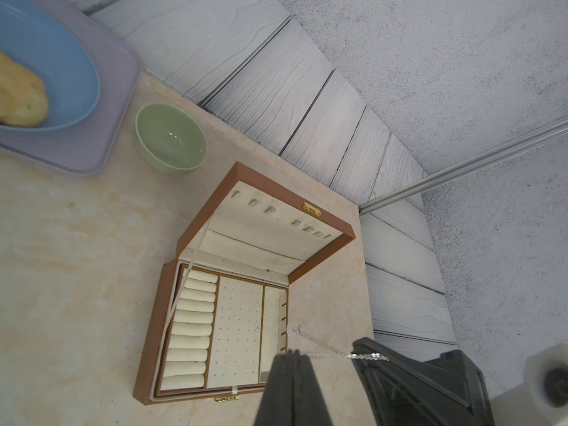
Give the depth of the spot at [10, 112] relative to the camera. No need to be exact.
Answer: roughly 29 cm
What is the distance between the camera and the spot at [515, 68]? No need to be exact.
Answer: roughly 50 cm
Please give distance of the spot at [515, 68] from the spot at [533, 119]. No need to be exact.
Answer: roughly 19 cm
Does the spot at [533, 119] lie farther from the camera than the spot at [219, 35]?
Answer: yes
Distance between the spot at [219, 35] and the spot at [78, 362] please
No need to be exact.
Answer: roughly 52 cm
the depth at the spot at [321, 396]? No need to be exact.
Answer: roughly 7 cm
